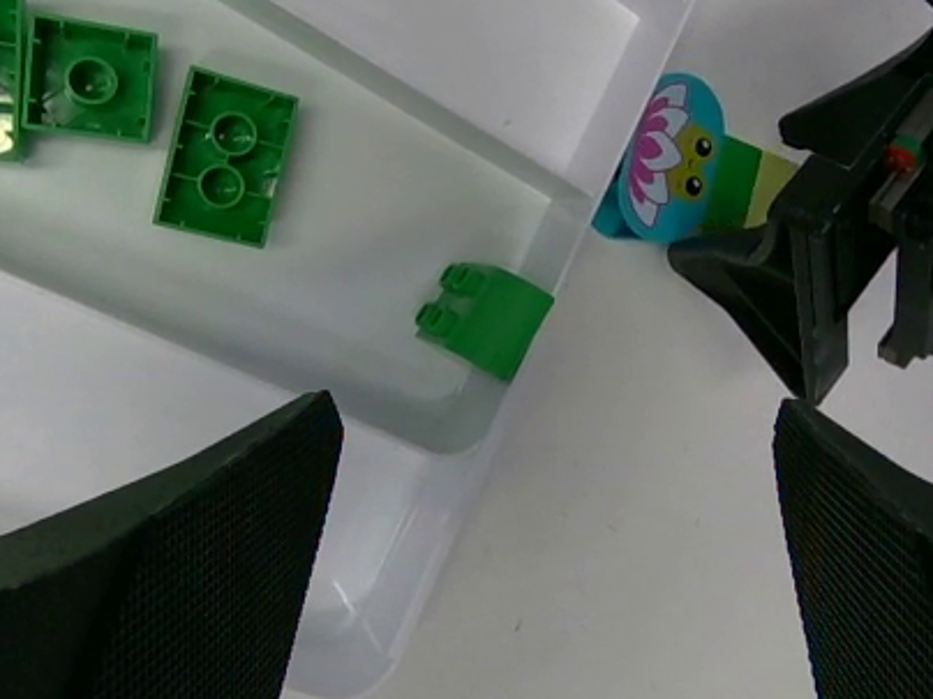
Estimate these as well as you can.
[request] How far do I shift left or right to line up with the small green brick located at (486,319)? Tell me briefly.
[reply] It comes to 0.028 meters to the left.
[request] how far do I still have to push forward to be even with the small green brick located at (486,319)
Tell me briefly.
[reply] 0.100 meters.
